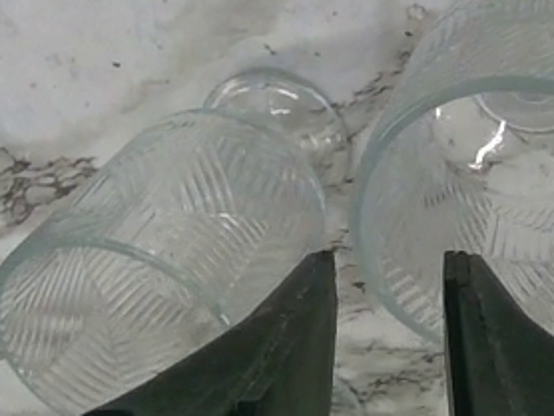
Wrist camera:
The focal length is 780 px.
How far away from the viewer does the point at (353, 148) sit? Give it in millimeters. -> 281 mm
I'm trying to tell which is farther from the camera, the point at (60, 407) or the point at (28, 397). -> The point at (28, 397)
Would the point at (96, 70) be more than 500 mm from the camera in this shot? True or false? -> False
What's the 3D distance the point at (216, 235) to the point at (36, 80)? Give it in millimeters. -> 149 mm
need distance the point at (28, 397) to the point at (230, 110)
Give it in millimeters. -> 204 mm
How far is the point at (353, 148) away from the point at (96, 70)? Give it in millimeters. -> 99 mm
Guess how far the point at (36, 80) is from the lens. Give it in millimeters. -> 312 mm
